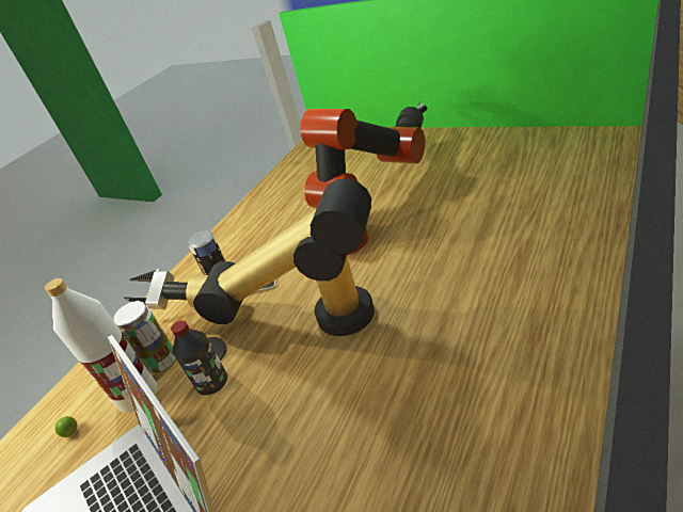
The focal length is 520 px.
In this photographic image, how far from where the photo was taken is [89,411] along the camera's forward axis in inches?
42.06

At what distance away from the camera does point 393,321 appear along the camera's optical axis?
1.07 meters

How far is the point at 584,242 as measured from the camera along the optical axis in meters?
1.12

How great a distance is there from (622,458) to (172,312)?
3.874ft

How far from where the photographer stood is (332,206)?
2.917 feet

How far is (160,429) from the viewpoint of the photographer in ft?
2.56

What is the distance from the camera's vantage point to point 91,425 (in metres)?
1.04

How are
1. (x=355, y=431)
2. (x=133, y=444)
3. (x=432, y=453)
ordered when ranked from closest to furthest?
(x=432, y=453) → (x=355, y=431) → (x=133, y=444)

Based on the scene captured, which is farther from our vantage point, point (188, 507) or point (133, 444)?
point (133, 444)

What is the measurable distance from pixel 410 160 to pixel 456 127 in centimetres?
48.2

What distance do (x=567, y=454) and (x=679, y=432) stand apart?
3.625 ft

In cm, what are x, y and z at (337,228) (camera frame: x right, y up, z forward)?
(-0.7, 4.7, 90.0)

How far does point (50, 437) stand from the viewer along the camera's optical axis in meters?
1.03

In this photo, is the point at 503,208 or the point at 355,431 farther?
the point at 503,208

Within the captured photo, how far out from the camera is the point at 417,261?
47.30 inches

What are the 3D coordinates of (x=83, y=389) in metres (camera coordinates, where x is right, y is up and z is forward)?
(-0.560, -0.291, 1.122)

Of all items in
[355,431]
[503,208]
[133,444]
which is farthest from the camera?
[503,208]

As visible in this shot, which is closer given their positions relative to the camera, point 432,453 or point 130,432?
point 432,453

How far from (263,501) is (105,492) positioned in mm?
290

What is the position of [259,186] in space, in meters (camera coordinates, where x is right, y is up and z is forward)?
(-0.266, 0.227, 1.680)

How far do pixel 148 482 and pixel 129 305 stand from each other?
0.35m

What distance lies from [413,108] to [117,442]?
109.8 centimetres

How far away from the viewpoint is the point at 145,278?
1208 millimetres
